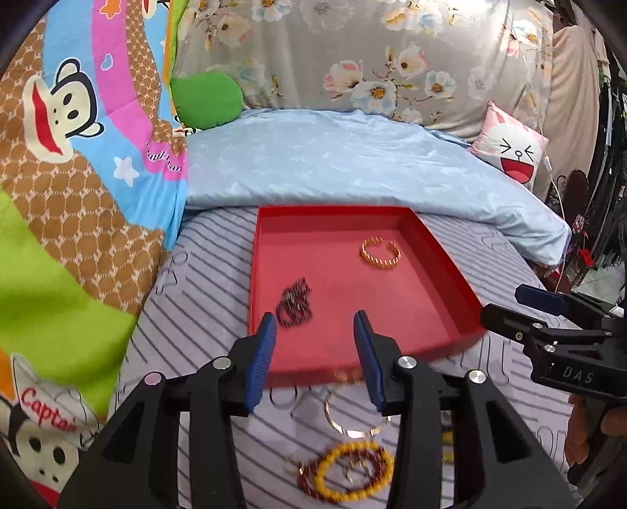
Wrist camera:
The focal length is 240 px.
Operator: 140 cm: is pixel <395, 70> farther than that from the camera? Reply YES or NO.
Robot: NO
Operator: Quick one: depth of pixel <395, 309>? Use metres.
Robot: Estimated at 0.270 m.
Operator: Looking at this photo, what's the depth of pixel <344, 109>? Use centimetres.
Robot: Pixel <344, 109> sits about 99.2 cm away.
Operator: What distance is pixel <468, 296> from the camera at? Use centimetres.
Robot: About 23.3 cm.
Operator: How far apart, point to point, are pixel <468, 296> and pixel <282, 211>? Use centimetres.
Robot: Roughly 27.2 cm in a straight line.
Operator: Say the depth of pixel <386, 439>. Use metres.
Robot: Looks like 0.160 m.
